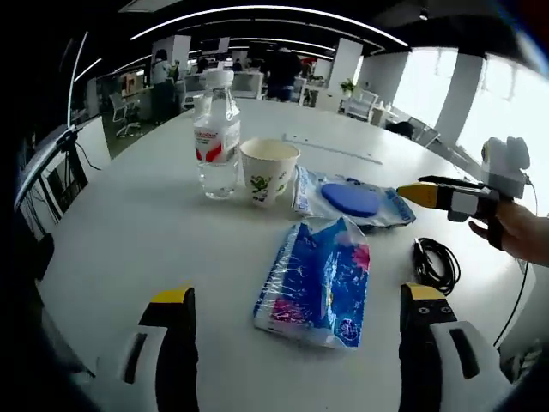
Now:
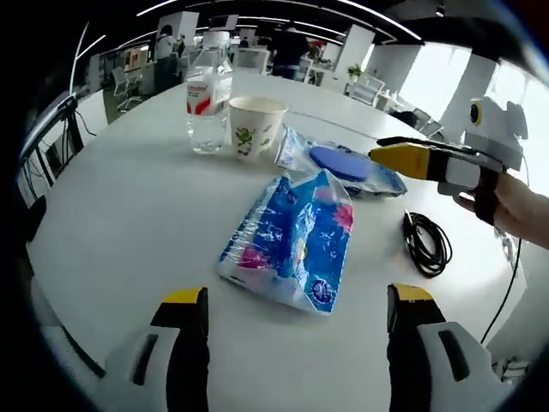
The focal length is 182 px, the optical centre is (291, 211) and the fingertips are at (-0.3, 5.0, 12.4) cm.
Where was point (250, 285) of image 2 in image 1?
[287, 333]
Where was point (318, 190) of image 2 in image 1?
[338, 236]
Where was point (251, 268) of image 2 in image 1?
[285, 317]
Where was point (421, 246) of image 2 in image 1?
[431, 271]
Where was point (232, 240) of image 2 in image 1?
[263, 292]
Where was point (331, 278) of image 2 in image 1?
[354, 316]
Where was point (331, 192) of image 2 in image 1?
[349, 235]
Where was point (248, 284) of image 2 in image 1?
[284, 333]
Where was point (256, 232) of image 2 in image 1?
[284, 282]
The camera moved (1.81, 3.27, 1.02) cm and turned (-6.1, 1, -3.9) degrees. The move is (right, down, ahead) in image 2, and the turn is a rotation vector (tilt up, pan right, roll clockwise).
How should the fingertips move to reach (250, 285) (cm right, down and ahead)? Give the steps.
Match in image 1: (287, 333)
Lens distortion: significant, but it mostly cancels in the depth
Corrected for the turn = (287, 333) rotated by (6.1, -1, 3.9) degrees = (277, 306)
Parallax in x = 277 - 250 = 27 px
Pixels from centre = 277 - 291 = -14 px
Depth = (focal length * move right - pixels from centre * move ahead) / parallax = (182 * 1.81 - (-14) * 1.02) / 27 = (329.42 - (-14.28)) / 27 = 343.7 / 27 = 12.7 cm
Right of the camera ≈ -3.0 cm
Down from the camera ≈ 5.6 cm
From the fingertips = (right, down, depth) - fingertips = (-3.0, 5.6, 12.7) - (-0.3, 5.0, 12.4) = (-2.7, 0.6, 0.3) cm
Is that point where the fingertips would close? maybe
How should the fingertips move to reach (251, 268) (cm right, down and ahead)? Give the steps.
Match in image 1: (285, 317)
Lens distortion: significant, but it mostly cancels in the depth
Corrected for the turn = (285, 317) rotated by (6.1, -1, 3.9) degrees = (276, 292)
Parallax in x = 276 - 251 = 25 px
Pixels from centre = 276 - 291 = -15 px
Depth = (focal length * move right - pixels from centre * move ahead) / parallax = (182 * 1.81 - (-15) * 1.02) / 25 = (329.42 - (-15.3)) / 25 = 344.72 / 25 = 13.8 cm
Right of the camera ≈ -3.1 cm
Down from the camera ≈ 4.5 cm
From the fingertips = (right, down, depth) - fingertips = (-3.1, 4.5, 13.8) - (-0.3, 5.0, 12.4) = (-2.8, -0.5, 1.4) cm
Is that point where the fingertips would close? maybe
